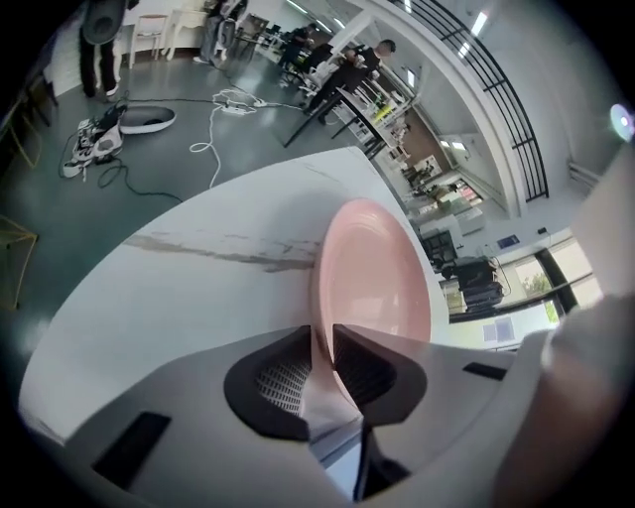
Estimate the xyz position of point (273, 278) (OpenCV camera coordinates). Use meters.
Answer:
(-0.036, 0.020, 0.113)

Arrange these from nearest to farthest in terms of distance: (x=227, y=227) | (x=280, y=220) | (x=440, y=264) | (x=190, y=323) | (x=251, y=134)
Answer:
(x=190, y=323) < (x=227, y=227) < (x=280, y=220) < (x=251, y=134) < (x=440, y=264)

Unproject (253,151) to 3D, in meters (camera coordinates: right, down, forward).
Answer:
(-0.554, -0.861, 1.067)

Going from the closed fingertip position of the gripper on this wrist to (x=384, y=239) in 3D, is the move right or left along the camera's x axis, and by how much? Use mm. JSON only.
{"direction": "right", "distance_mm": 93}

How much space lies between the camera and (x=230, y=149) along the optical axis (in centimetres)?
93.2

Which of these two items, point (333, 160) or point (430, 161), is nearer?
point (333, 160)

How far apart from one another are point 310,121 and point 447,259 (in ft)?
11.735

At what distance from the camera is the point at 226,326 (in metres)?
0.082

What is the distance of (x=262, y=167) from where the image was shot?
108.2 centimetres

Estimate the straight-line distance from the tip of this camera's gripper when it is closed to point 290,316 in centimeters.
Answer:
3.1

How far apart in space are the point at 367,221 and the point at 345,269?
7.8 centimetres

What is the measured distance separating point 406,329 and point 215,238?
0.900ft

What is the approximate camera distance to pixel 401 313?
215 millimetres

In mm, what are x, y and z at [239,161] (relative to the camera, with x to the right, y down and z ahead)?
(-605, -700, 959)

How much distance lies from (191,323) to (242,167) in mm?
1236

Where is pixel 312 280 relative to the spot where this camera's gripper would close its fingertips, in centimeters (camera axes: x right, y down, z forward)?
(-1.5, -2.9, 2.4)

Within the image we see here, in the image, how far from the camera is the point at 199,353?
65 mm

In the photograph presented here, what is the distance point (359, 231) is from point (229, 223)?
14.7 centimetres

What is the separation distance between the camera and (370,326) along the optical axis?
5.97 inches

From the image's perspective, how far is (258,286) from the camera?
0.341ft

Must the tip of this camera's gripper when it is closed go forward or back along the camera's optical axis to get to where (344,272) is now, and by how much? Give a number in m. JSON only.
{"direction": "forward", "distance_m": 0.051}

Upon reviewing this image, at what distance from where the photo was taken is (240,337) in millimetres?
85

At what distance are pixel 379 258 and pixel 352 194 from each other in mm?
110

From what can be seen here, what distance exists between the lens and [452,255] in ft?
8.716

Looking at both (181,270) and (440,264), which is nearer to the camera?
(181,270)

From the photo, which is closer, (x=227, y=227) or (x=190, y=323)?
(x=190, y=323)

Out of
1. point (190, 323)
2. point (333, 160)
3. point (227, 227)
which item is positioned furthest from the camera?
point (333, 160)
